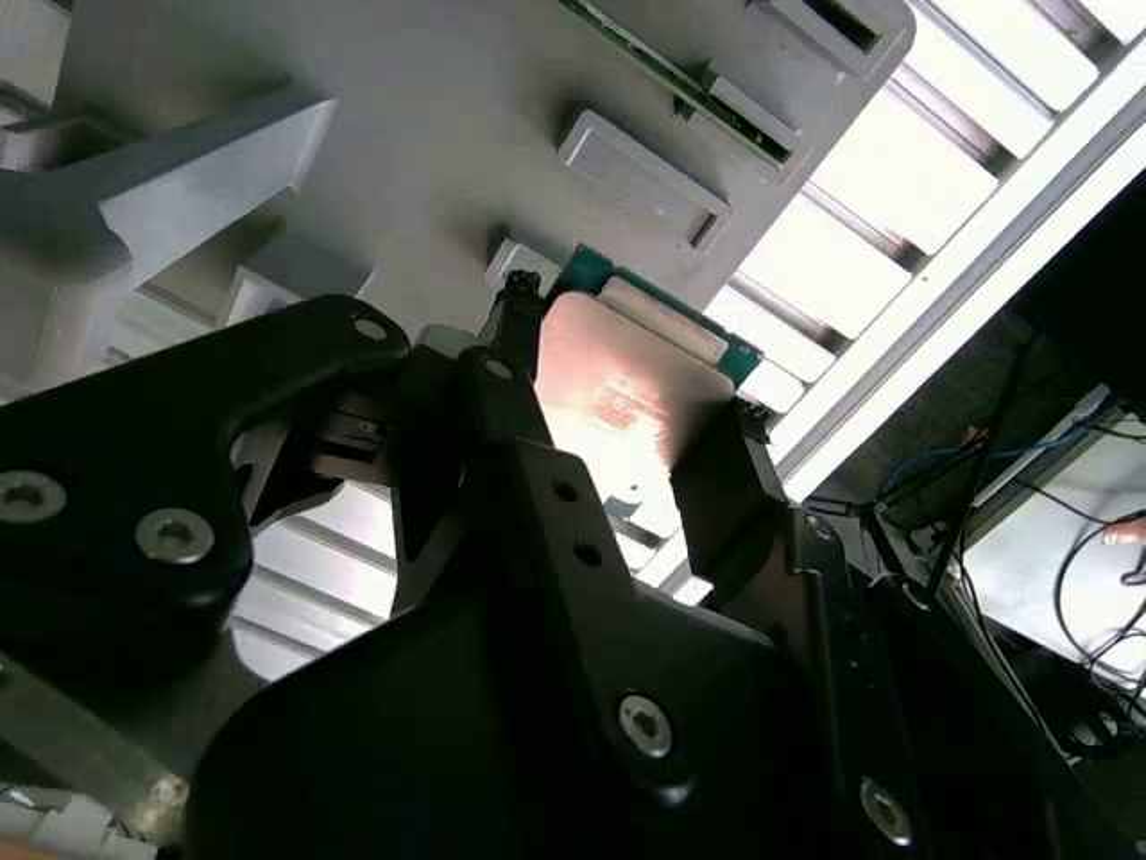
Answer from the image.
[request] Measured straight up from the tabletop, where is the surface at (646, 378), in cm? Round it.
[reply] 12
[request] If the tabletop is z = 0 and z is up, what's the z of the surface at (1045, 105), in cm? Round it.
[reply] 0
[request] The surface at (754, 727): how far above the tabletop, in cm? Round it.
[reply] 20
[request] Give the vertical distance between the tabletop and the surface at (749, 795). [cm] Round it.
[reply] 21
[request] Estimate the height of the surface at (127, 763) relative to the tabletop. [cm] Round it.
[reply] 21
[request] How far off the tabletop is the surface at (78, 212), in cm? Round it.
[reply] 13
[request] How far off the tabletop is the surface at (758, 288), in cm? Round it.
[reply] 0
